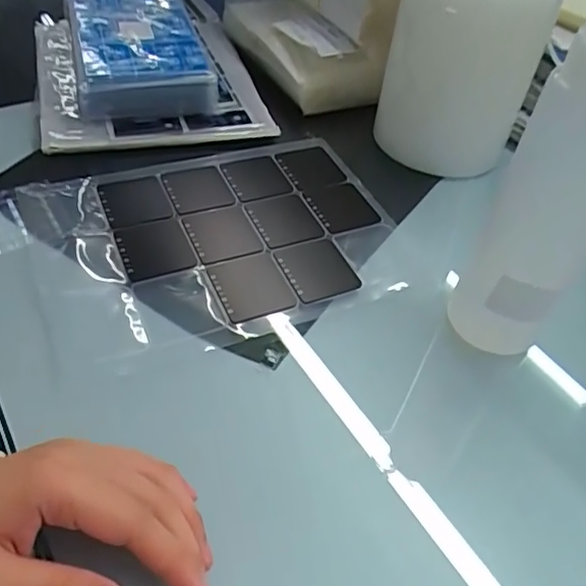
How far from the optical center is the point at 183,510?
26.9 centimetres

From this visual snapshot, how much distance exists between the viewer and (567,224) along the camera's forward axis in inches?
12.51

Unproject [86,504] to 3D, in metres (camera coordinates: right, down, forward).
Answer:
(-0.086, 0.088, 0.239)

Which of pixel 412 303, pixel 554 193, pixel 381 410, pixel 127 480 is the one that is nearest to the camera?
pixel 127 480

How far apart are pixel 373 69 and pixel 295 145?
0.138 m

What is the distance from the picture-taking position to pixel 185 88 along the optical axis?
498 mm

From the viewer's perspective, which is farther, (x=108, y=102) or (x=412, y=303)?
(x=108, y=102)

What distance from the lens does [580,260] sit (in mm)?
332

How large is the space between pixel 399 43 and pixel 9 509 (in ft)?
1.406

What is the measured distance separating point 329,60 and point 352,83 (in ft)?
0.142

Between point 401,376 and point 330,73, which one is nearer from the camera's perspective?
point 401,376

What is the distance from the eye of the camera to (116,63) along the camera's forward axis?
1.671 ft

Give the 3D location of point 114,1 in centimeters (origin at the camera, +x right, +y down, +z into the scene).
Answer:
(-18.9, -30.9, 59.4)

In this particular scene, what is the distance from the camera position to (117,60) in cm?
51.1

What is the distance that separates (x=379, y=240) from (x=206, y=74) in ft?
0.703

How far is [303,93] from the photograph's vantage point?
1.775 ft

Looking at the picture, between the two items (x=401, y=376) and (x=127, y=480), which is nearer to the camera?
(x=127, y=480)

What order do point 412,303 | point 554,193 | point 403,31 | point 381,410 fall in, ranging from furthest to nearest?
point 381,410 → point 403,31 → point 412,303 → point 554,193

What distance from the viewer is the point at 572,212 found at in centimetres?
31.3

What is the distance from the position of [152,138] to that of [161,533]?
0.353 metres

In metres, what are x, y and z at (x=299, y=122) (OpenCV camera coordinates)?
(0.006, -0.168, 0.556)

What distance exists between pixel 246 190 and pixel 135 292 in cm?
13.9

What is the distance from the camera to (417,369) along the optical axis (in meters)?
0.462
